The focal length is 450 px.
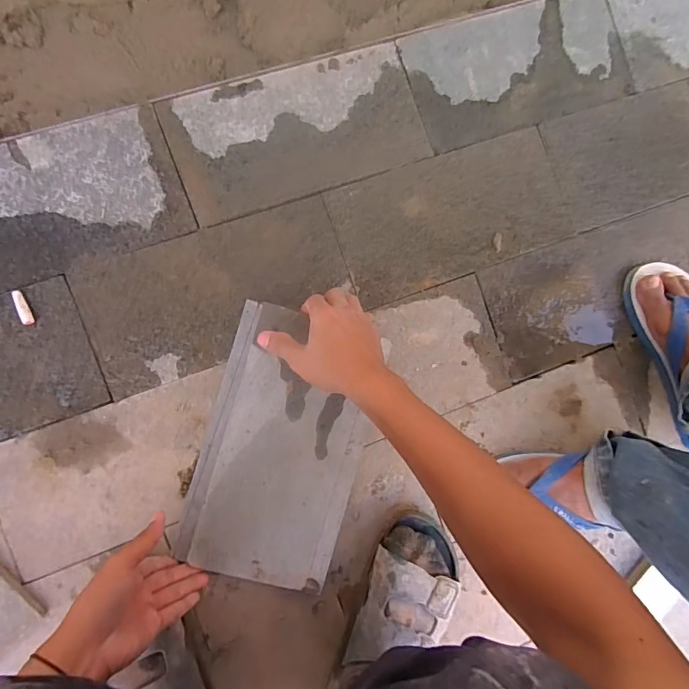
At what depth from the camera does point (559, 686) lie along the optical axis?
17.5 cm

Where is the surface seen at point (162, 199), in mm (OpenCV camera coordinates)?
(-208, -165, 502)

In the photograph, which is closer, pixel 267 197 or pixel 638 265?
pixel 267 197

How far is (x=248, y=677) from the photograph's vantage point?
50.7 centimetres

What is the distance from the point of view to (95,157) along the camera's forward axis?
49.0 centimetres

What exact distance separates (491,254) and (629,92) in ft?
0.987

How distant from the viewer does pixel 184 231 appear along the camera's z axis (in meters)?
0.506

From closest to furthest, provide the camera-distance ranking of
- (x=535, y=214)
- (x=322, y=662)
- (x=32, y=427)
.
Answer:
(x=32, y=427) → (x=322, y=662) → (x=535, y=214)

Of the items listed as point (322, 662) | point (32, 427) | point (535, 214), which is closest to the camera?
point (32, 427)

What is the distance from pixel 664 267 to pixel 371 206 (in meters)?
0.398

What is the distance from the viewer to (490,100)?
581 millimetres

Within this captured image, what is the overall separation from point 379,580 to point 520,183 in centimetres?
51.3

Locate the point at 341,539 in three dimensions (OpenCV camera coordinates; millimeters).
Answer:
(-4, 233, 533)

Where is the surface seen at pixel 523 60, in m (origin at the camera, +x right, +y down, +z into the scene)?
(0.231, -0.368, 0.590)

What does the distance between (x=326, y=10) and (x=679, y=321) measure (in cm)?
59.3

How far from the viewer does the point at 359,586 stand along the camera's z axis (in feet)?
1.718

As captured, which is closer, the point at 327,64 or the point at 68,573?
the point at 68,573

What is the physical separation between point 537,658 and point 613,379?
49.7 cm

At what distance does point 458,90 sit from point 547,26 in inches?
6.22

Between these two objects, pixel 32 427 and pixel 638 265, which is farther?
pixel 638 265

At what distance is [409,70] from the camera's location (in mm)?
561

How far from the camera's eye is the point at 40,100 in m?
0.513

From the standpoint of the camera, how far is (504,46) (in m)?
0.587
